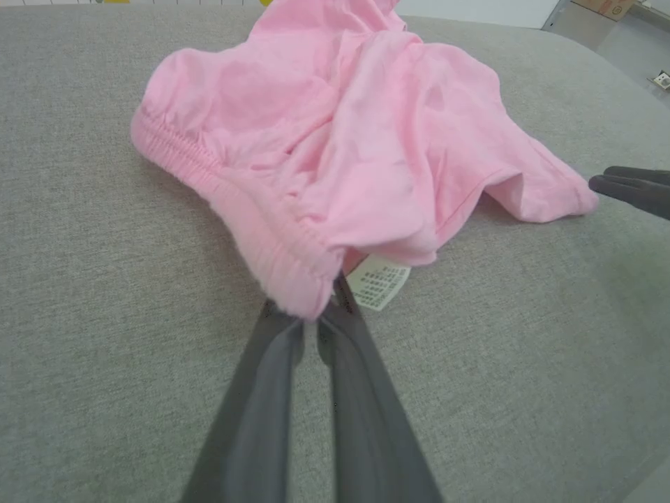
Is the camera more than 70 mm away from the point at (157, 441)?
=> Yep
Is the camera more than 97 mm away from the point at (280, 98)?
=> Yep
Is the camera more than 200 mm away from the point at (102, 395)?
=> Nope
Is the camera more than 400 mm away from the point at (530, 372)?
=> Nope
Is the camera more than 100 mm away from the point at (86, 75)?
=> Yep
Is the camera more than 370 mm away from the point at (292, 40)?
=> Nope
